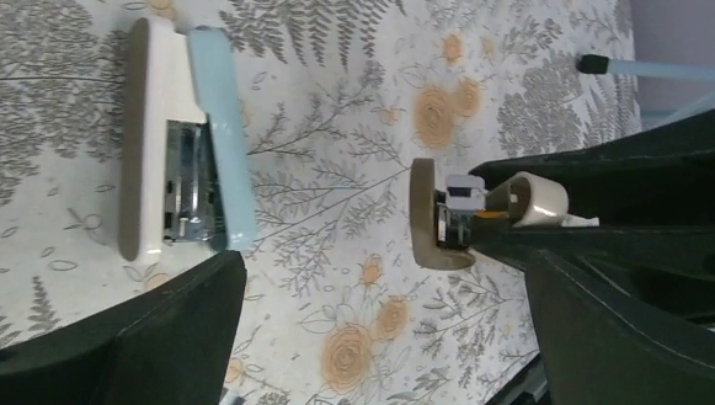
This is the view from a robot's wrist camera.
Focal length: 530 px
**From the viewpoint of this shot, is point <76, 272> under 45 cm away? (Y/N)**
Y

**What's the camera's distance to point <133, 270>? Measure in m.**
I'd estimate 0.246 m.

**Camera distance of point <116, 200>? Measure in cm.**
Approximately 24.0 cm.

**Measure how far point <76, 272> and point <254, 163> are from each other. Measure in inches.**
3.8 in

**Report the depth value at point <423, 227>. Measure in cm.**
Approximately 18.8 cm.

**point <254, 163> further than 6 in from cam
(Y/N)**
Y

